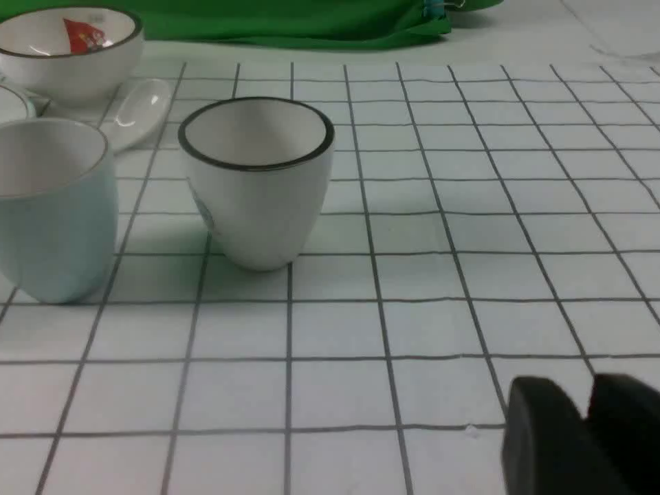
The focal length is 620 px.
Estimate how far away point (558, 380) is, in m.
0.293
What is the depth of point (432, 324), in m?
0.319
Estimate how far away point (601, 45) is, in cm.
63.1
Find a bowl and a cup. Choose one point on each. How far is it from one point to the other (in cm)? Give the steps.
Bowl: pixel (72, 60), depth ≈ 43.6 cm
Cup: pixel (255, 139), depth ≈ 34.5 cm
Gap in the image plane ≈ 15.7 cm
Depth gap = 43.6 − 34.5 = 9.1 cm
Straight-line distance = √(gap in the image plane² + depth gap²) = √(15.7² + 9.1²) = 18.1 cm
